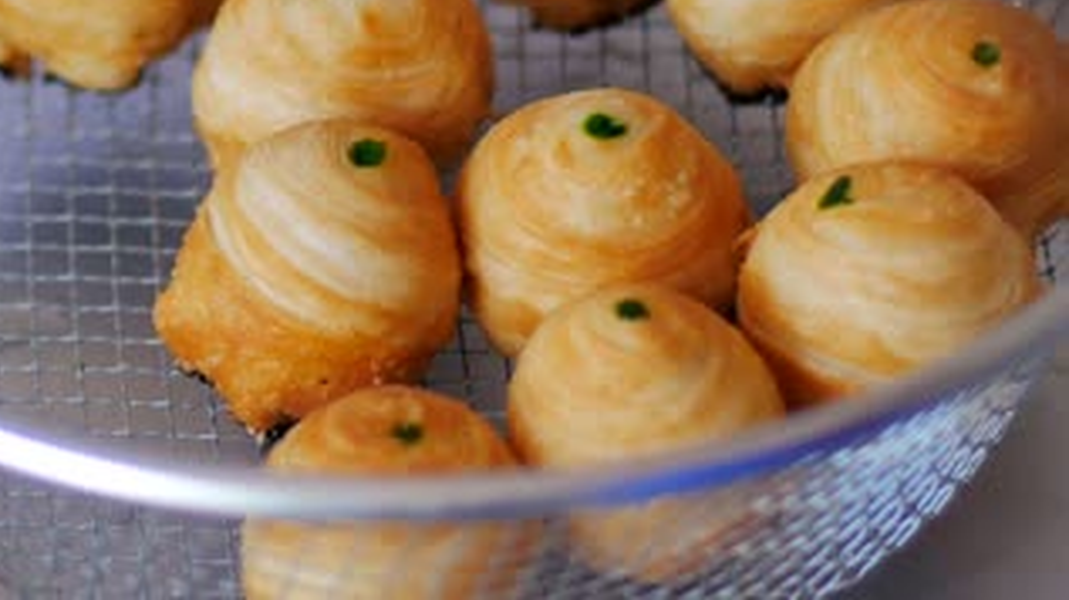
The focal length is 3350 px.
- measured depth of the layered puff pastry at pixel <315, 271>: 552 mm
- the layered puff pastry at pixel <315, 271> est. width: 52 mm
